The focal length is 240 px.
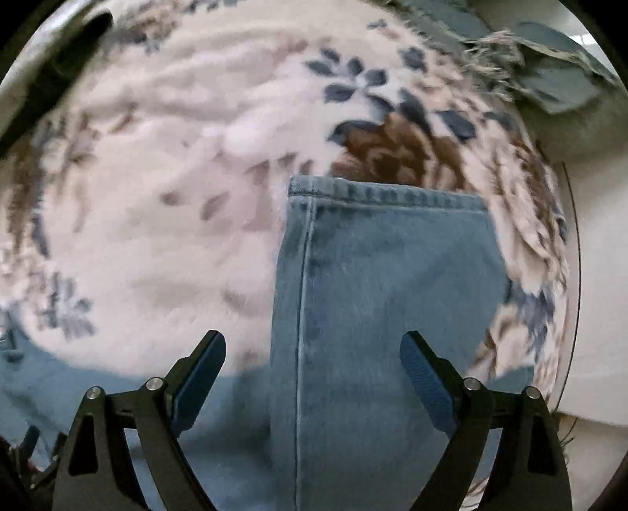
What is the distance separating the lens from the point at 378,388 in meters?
0.129

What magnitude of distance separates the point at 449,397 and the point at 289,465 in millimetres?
109

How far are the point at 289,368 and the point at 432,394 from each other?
0.075 meters

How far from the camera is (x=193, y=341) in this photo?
0.366 ft

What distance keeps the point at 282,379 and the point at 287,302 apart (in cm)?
4.3

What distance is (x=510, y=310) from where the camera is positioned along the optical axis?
176mm

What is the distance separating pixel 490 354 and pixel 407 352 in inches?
5.81

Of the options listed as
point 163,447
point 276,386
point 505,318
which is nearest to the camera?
point 163,447

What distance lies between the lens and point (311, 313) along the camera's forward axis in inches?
4.99

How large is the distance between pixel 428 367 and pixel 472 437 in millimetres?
38

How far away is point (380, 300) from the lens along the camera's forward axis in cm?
13.7

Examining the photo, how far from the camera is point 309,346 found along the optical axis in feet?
0.408

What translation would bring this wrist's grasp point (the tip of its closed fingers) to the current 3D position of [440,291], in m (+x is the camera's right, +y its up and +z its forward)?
(0.088, 0.019, 0.021)

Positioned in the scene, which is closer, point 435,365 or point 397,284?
point 435,365

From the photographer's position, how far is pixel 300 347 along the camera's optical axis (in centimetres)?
12.4

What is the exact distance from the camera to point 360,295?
13.4 centimetres

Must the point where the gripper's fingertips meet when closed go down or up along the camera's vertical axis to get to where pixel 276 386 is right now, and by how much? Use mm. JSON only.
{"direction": "down", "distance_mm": 29}

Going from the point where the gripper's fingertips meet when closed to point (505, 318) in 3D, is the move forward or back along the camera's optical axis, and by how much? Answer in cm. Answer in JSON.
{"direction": "forward", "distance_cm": 4.5}

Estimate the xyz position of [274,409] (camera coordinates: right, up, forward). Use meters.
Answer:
(-0.021, -0.079, 0.117)

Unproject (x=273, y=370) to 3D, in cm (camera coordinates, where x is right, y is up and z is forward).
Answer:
(-2.0, -5.6, 12.1)

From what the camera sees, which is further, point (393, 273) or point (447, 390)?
point (393, 273)

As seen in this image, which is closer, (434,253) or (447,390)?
(447,390)

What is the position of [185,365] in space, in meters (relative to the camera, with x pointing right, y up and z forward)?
(-0.048, -0.037, 0.077)

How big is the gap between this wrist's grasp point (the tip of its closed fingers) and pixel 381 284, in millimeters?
49

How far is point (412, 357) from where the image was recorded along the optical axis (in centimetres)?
9.5

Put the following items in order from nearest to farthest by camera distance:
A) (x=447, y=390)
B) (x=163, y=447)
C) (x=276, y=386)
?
(x=163, y=447) → (x=447, y=390) → (x=276, y=386)
